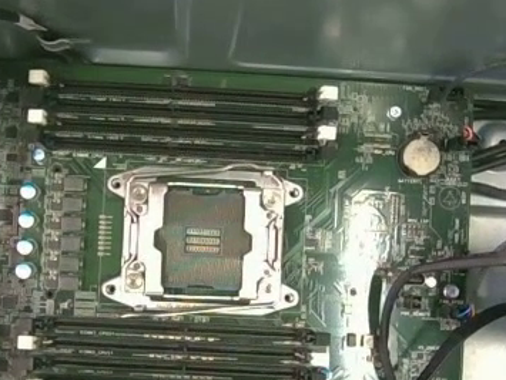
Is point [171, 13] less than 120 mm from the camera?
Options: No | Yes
No
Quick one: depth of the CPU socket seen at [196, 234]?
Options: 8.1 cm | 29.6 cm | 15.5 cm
29.6 cm
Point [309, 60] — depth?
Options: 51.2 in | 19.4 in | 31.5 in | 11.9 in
11.9 in
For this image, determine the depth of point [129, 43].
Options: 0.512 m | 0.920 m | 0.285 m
0.285 m
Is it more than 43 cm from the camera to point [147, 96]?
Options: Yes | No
No
